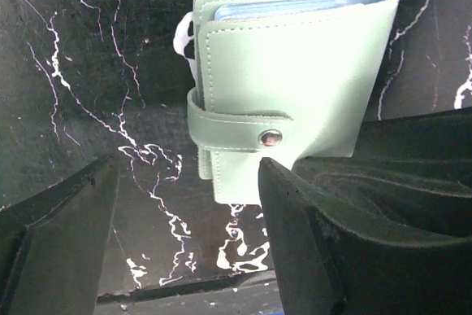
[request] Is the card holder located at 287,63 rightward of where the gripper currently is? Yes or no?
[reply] yes
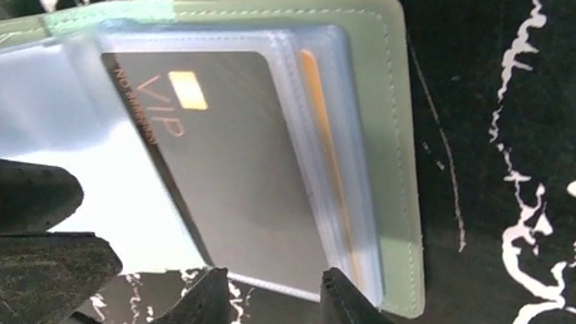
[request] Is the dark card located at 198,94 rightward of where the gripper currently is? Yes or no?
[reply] no
